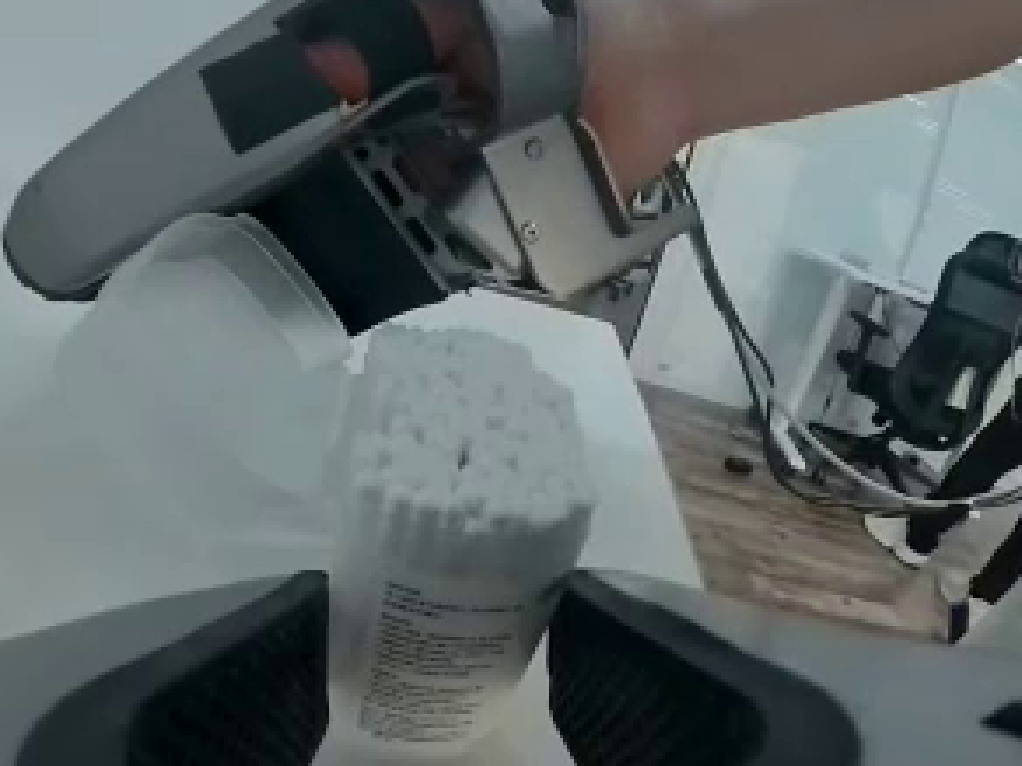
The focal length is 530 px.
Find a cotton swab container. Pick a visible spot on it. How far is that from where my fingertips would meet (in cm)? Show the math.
Where the fingertips would meet: pixel (476, 558), depth ≈ 11.0 cm
Cotton swab container: pixel (446, 613), depth ≈ 9.4 cm
Forward = object depth − fingertip depth = 9.4 − 11.0 = -1.6 cm
Right of the fingertips ≈ -0.7 cm
Down from the fingertips ≈ 0.4 cm
Total distance = √(forward² + right² + down²) = √((-1.6)² + (-0.7)² + 0.4²) = 1.8 cm
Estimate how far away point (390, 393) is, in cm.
10.5
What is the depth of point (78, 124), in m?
0.50
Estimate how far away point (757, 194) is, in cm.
207.3
